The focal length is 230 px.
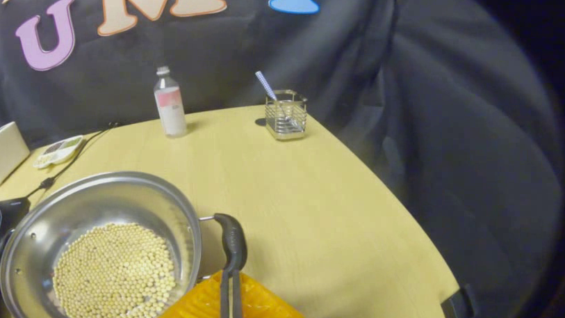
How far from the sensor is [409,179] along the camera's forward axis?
82.3 centimetres

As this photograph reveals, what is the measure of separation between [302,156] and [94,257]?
1.341ft

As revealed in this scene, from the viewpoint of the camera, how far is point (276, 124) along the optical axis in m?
0.48

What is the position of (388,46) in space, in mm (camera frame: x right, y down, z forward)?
(436, -490, 695)

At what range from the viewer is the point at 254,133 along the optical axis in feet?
1.75

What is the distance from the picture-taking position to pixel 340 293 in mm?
208

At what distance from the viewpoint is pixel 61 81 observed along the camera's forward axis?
1.354 ft

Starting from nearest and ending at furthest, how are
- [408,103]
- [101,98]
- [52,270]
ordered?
[52,270] < [101,98] < [408,103]

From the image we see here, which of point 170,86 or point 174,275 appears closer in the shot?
point 174,275

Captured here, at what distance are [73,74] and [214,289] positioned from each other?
792mm

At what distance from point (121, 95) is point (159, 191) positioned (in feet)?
1.77

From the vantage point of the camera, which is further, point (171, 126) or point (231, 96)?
point (231, 96)

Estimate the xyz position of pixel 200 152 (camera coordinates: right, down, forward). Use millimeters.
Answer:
(-171, -17, 449)

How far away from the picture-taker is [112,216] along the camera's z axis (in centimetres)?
24.2

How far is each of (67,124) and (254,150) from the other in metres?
0.69

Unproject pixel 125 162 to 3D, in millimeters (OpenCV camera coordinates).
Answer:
(-341, 0, 406)

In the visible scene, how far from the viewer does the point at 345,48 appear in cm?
66.1

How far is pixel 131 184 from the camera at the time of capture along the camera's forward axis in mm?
241

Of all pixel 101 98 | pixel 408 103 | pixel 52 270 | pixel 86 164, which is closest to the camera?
pixel 52 270

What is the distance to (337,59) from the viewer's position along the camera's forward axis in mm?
681

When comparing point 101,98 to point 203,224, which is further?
point 101,98

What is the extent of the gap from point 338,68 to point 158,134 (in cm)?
61.8

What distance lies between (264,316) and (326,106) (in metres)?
0.78
